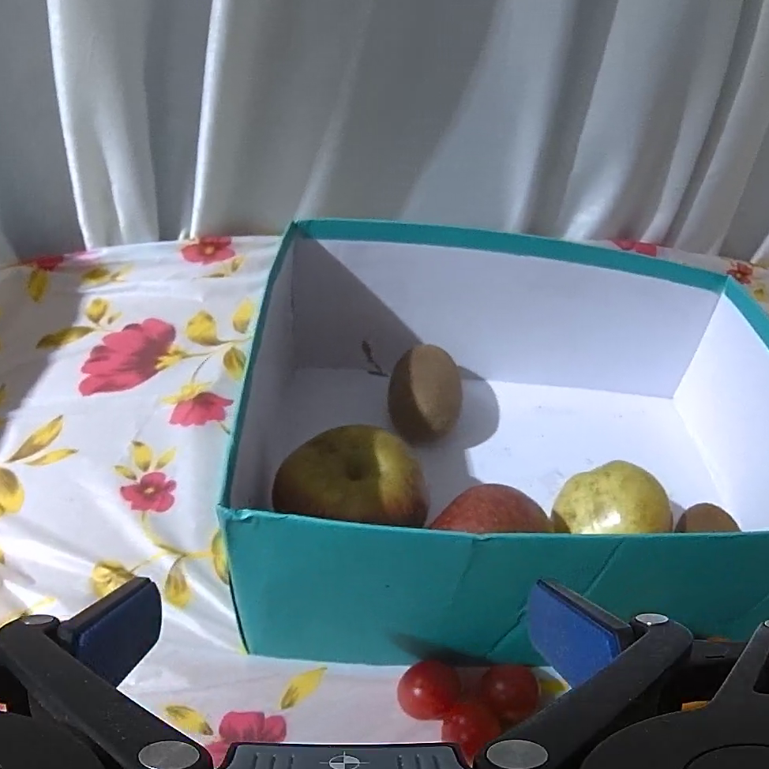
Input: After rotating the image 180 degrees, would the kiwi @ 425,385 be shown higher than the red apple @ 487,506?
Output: No
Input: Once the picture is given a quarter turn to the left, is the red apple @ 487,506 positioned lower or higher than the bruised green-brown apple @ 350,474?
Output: Higher
